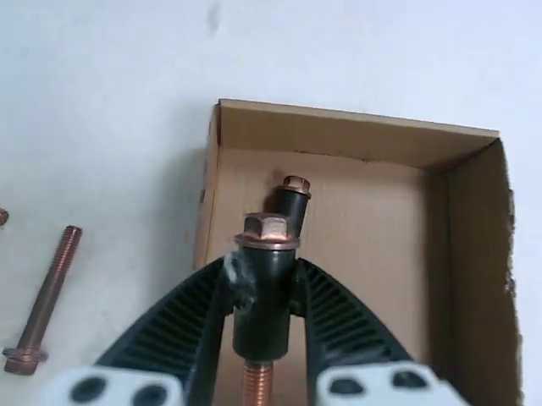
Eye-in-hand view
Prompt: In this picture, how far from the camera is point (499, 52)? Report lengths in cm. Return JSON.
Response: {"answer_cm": 28.4}

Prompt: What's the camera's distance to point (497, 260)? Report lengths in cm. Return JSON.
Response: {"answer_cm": 19.9}

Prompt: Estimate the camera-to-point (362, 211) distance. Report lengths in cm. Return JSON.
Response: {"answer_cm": 23.6}

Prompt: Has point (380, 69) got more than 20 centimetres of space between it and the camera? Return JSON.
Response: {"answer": true}

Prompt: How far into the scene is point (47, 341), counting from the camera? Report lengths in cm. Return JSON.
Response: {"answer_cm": 20.0}

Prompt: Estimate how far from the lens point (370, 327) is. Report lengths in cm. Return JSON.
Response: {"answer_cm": 9.4}

